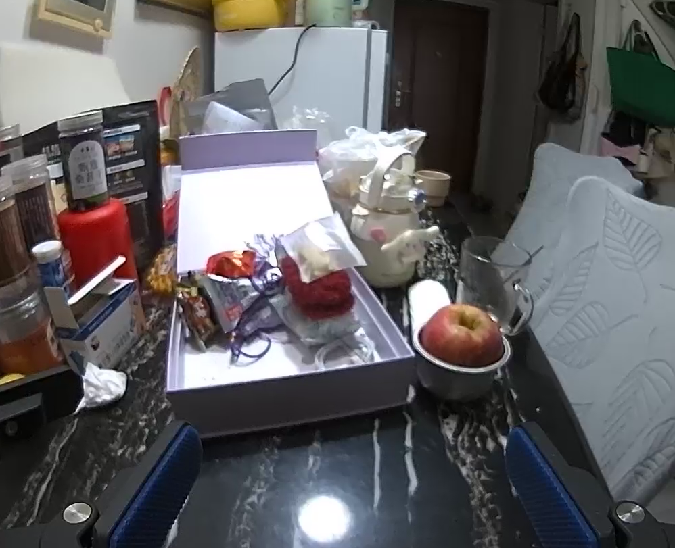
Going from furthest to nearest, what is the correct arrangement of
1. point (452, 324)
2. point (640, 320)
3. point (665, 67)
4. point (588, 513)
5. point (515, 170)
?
point (515, 170) > point (665, 67) > point (640, 320) > point (452, 324) > point (588, 513)

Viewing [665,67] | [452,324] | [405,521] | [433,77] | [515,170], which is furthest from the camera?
[433,77]

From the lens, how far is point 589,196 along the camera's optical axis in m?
0.555

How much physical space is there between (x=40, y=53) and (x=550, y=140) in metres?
2.573

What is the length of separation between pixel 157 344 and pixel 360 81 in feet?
3.130

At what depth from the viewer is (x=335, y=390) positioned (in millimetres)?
352

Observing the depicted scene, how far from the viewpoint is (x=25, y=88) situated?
0.466 m

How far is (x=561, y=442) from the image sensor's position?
0.331 metres

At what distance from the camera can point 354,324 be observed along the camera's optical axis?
45.9cm

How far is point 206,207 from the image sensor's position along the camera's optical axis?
1.877 feet

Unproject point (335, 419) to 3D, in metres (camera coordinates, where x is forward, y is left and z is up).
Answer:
(0.365, 0.003, -0.132)

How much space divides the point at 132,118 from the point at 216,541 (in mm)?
540

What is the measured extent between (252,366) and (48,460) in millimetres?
236

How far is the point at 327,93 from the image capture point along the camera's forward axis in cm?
112.8

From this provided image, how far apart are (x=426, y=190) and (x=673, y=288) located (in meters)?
0.629

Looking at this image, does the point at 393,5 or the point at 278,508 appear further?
the point at 393,5

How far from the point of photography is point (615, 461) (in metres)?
0.367

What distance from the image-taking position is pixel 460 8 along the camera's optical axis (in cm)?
322.2

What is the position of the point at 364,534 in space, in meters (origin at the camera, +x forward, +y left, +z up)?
(0.257, -0.018, -0.187)

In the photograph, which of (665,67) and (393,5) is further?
(393,5)

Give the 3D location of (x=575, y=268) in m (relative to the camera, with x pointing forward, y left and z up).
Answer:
(0.564, -0.362, 0.014)

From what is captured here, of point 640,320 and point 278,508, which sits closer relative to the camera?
point 278,508

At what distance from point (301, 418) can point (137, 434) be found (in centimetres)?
15.5
